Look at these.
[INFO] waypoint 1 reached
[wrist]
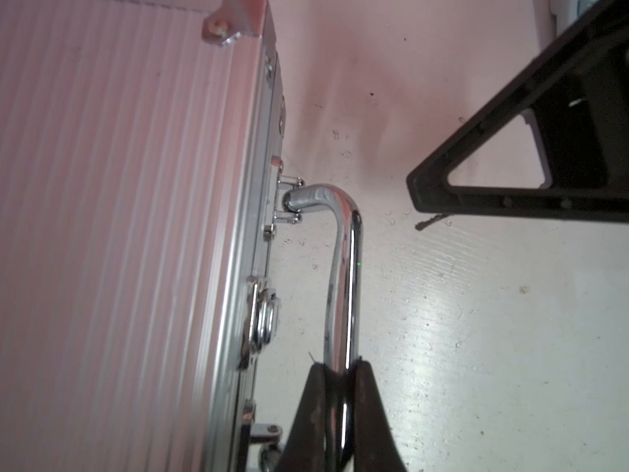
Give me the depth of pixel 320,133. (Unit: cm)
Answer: 18
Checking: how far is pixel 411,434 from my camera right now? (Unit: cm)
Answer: 16
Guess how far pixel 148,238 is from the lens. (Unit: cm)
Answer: 8
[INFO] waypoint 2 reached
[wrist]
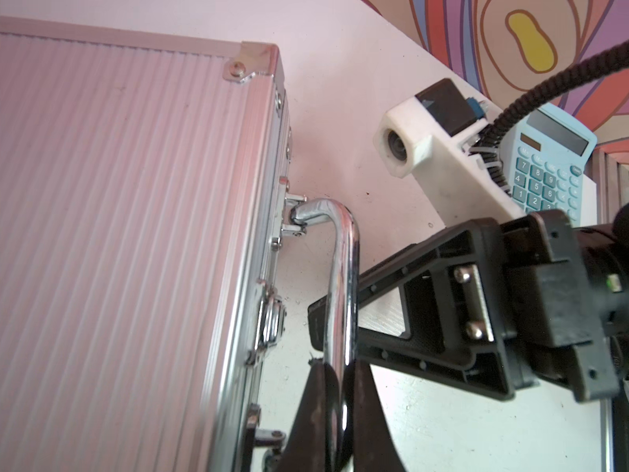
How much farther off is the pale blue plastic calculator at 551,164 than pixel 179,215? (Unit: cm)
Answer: 20
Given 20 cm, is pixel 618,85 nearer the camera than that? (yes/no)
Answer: no
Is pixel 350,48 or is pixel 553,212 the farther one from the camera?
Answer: pixel 350,48
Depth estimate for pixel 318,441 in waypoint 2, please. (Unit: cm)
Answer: 6
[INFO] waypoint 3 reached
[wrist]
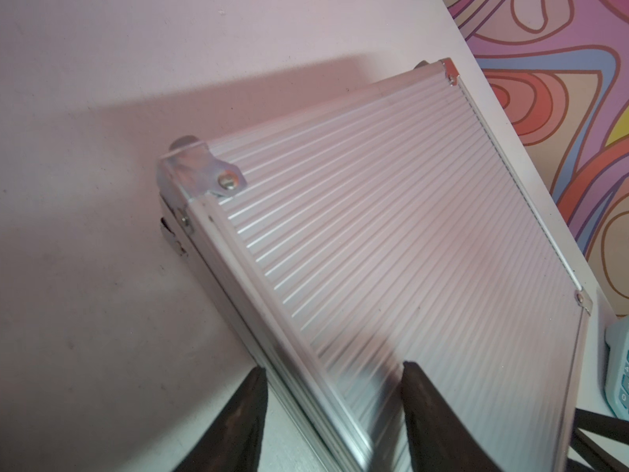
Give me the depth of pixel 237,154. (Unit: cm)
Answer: 9
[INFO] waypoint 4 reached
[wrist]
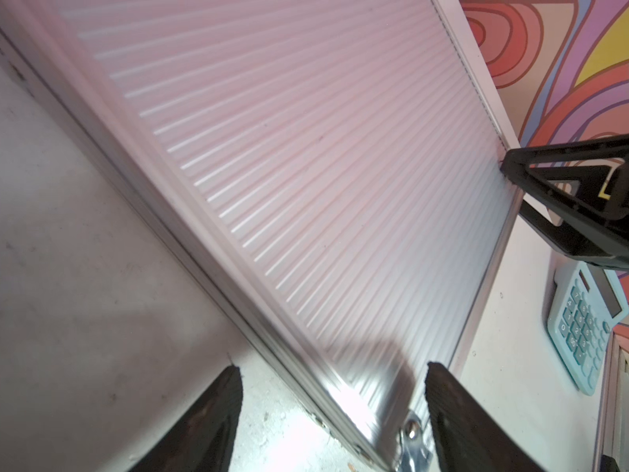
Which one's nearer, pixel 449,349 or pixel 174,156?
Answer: pixel 174,156
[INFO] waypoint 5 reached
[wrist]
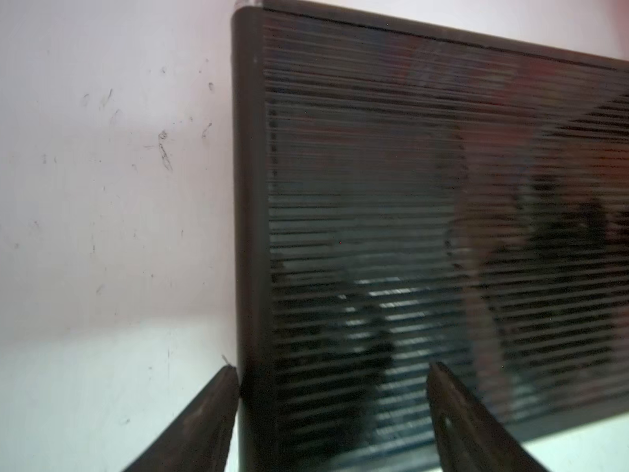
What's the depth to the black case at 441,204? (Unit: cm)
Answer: 12
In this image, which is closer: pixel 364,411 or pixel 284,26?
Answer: pixel 364,411
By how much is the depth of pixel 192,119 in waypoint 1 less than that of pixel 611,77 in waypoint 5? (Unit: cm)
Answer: 8
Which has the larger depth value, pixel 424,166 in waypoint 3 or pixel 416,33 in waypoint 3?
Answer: pixel 416,33 in waypoint 3
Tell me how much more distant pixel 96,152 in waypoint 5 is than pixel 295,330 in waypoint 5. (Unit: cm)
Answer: 5
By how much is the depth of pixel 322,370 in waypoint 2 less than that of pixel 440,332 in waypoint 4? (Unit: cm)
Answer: 3
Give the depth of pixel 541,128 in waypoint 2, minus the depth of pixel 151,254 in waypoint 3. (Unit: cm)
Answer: 18
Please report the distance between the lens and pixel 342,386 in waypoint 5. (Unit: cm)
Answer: 10
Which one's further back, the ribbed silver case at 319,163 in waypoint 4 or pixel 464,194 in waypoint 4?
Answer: pixel 464,194 in waypoint 4
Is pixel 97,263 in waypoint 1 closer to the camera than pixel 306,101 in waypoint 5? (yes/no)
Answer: yes
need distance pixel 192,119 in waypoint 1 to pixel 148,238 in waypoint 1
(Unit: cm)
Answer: 4
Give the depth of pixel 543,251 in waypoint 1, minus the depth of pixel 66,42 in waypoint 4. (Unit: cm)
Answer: 12
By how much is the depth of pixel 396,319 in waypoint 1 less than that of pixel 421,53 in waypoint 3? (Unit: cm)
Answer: 14
